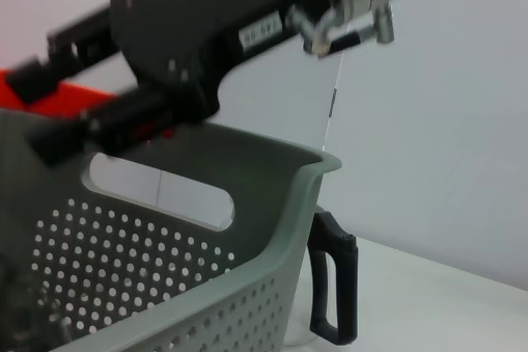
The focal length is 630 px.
**Question:** Give an estimate of the overall length of the black handle near [329, 240]. Use metres. Answer in a sentence.
**Answer:** The true length of the black handle near [329, 240], not its pixel size, is 0.106 metres.

